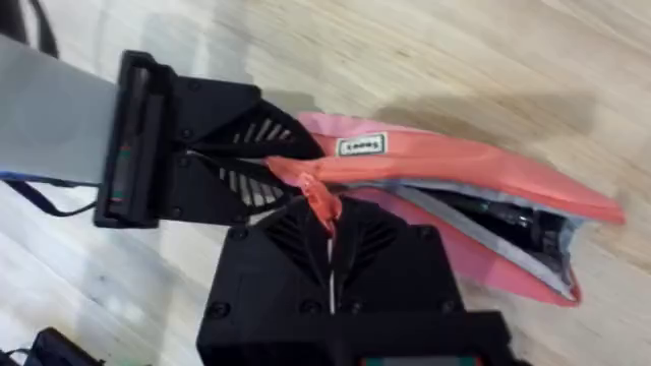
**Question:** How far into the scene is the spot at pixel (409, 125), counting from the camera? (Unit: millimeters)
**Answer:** roughly 313 millimetres

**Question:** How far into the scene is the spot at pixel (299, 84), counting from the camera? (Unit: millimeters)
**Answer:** roughly 330 millimetres

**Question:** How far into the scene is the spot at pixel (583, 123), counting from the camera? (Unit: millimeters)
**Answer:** roughly 286 millimetres

